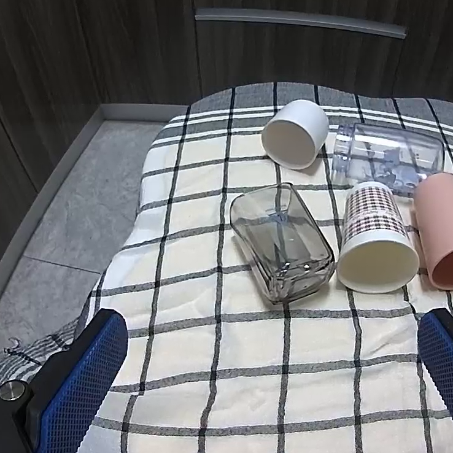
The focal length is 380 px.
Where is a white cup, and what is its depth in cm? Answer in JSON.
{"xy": [295, 133], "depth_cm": 41.0}
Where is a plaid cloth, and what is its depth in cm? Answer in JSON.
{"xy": [254, 432], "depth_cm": 25.4}
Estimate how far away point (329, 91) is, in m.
0.568
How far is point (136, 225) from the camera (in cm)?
38.9
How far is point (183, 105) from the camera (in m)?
1.204
